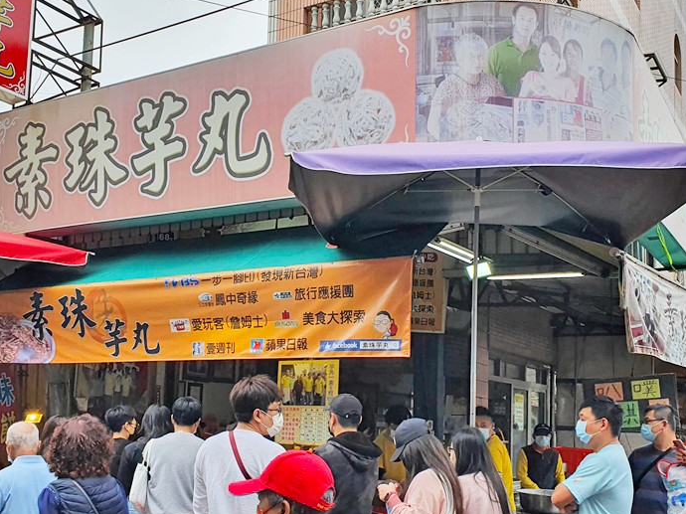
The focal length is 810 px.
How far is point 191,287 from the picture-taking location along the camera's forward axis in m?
7.71

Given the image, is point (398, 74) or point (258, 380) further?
point (398, 74)

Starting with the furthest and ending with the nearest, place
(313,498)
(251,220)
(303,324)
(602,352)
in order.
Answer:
(602,352), (251,220), (303,324), (313,498)

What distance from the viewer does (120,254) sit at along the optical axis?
30.5 ft

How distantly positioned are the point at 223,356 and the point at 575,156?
3.76 metres

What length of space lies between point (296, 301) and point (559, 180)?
2507mm

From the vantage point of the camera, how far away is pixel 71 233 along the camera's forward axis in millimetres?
9637

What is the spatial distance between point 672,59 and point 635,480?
1502 centimetres

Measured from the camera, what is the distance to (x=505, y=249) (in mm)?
9640

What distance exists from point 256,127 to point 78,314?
107 inches

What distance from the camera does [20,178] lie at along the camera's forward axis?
982 cm

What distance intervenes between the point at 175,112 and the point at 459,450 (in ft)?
16.7

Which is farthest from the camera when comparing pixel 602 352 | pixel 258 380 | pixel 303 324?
pixel 602 352

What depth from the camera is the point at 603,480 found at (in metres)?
4.93

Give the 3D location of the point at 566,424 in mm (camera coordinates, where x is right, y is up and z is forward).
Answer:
(3798, -2847, 13862)

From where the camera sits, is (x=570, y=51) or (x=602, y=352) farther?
(x=602, y=352)

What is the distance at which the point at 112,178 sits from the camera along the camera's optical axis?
8.98 metres

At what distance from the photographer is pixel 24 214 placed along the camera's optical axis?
9741 mm

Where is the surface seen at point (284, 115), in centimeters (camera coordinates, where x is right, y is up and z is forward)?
(-56, 135, 779)

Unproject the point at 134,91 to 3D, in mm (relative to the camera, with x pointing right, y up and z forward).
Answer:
(-2312, 1830, 8956)

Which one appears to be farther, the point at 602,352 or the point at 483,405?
the point at 602,352

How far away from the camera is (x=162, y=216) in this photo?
340 inches

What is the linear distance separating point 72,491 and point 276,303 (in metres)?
3.19
